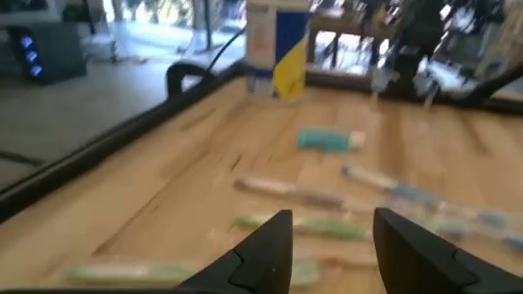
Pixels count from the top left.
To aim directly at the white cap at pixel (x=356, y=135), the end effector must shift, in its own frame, down.
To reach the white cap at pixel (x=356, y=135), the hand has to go right.
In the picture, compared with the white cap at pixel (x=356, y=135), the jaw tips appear lower.
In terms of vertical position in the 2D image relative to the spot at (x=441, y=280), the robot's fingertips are further up.
